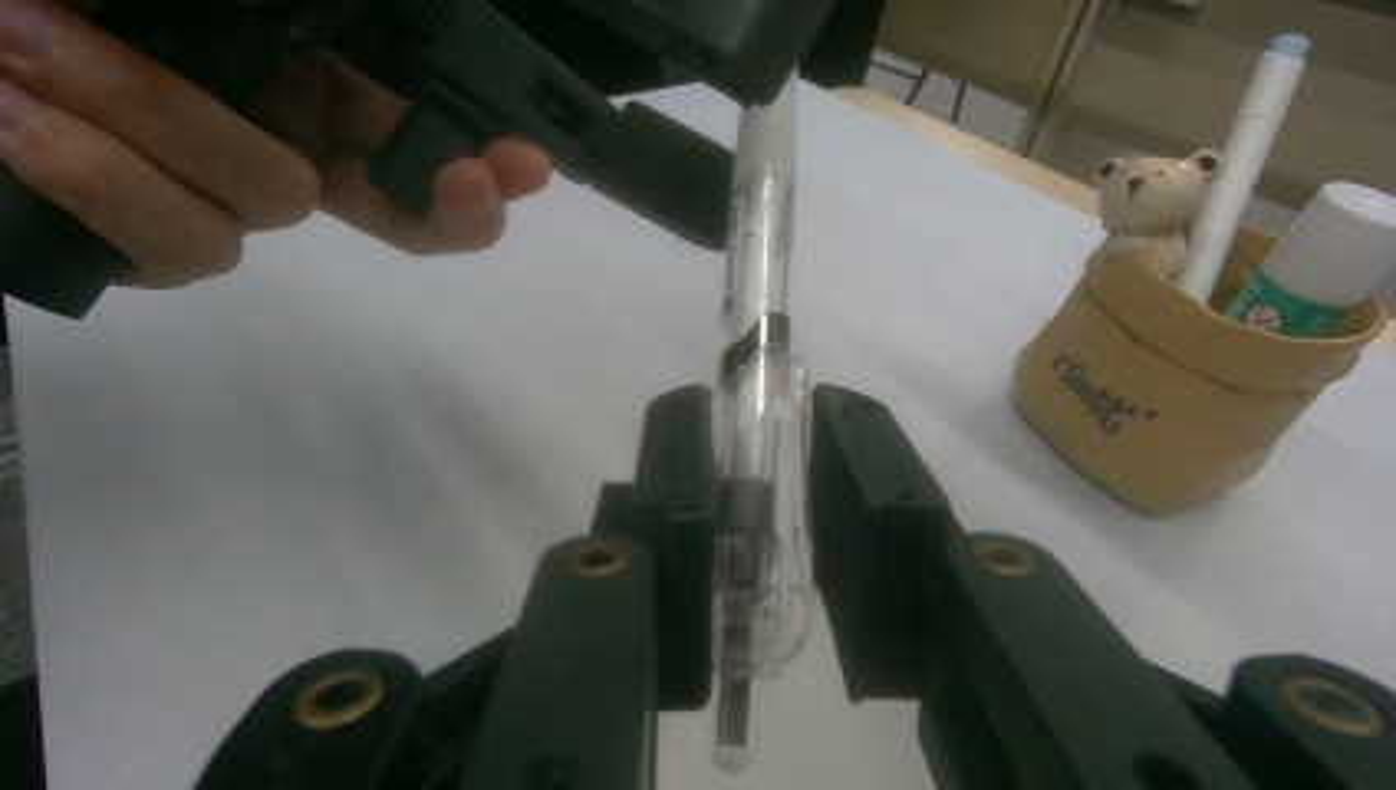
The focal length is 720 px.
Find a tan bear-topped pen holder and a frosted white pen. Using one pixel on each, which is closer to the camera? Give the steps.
Tan bear-topped pen holder: pixel (1160, 390), depth ≈ 21.8 cm
Frosted white pen: pixel (758, 584), depth ≈ 8.0 cm
Depths: 8.0 < 21.8
Closer: frosted white pen
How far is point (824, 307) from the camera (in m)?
0.323
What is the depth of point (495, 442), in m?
0.242
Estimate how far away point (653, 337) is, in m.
0.294
